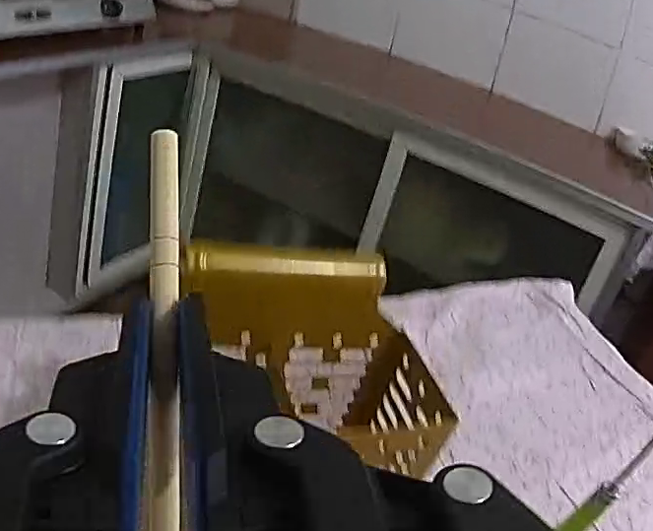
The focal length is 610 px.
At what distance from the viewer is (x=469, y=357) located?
1.802 feet

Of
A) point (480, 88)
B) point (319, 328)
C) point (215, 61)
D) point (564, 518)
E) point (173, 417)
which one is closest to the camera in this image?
point (173, 417)

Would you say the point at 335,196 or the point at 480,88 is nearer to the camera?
the point at 335,196

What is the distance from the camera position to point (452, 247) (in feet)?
4.246

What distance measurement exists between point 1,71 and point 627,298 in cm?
162.6

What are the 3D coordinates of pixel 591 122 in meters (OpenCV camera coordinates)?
(0.761, -0.355, 1.564)

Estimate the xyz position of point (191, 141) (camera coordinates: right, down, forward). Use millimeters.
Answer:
(-328, -304, 1444)

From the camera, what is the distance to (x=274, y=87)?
129.4cm

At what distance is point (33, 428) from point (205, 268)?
0.205 meters

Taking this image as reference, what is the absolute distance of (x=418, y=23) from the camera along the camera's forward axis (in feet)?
5.451

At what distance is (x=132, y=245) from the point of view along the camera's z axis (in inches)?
59.26

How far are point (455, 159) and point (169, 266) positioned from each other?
1106mm

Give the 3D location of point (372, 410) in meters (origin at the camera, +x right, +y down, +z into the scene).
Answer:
(0.030, 0.084, 0.349)

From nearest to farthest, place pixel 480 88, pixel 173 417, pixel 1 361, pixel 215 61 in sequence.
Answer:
1. pixel 173 417
2. pixel 1 361
3. pixel 215 61
4. pixel 480 88

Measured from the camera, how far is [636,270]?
1.139 metres

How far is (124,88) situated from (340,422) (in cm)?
103.9

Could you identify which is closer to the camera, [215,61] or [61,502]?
[61,502]

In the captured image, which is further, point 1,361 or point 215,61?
point 215,61

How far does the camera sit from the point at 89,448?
0.077 metres

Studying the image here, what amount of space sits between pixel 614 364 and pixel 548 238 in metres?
0.619

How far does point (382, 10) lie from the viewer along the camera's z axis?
66.47 inches

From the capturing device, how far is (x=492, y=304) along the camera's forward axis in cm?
63.8

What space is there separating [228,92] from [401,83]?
0.419m
